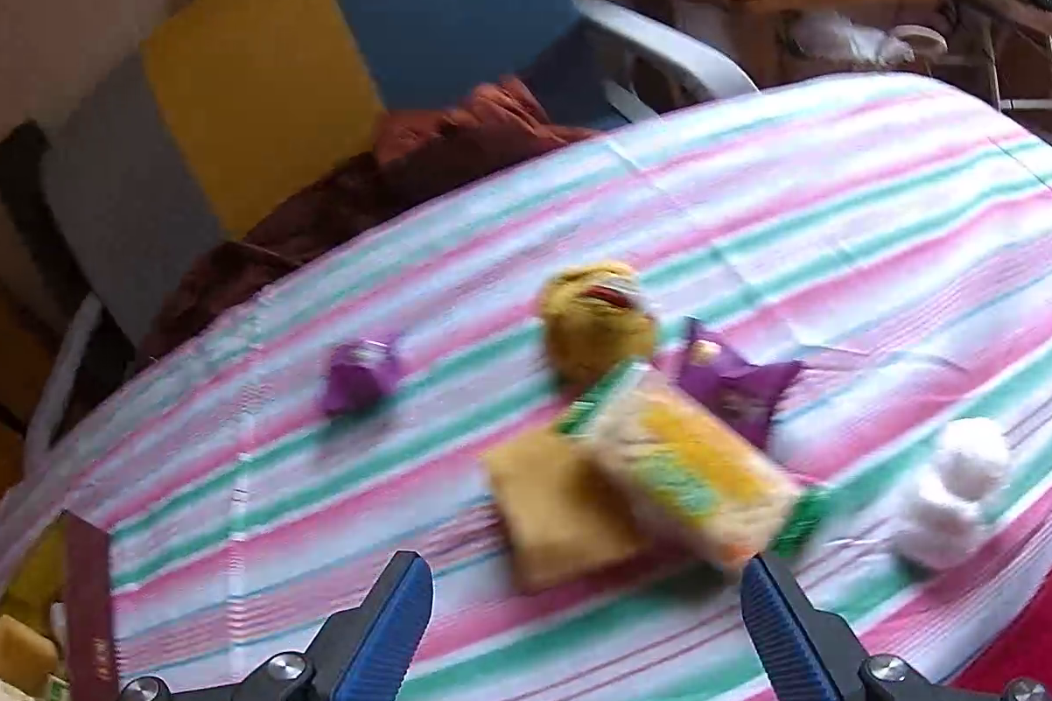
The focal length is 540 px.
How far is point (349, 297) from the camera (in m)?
0.407
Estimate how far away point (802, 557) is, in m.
0.218
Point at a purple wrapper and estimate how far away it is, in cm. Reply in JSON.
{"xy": [358, 375], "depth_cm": 31.8}
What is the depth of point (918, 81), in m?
0.431
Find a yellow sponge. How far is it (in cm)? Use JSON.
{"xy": [557, 515], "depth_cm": 22.8}
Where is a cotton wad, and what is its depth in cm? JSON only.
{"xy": [950, 502], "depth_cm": 18.4}
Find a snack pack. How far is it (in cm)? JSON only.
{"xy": [688, 472], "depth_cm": 22.0}
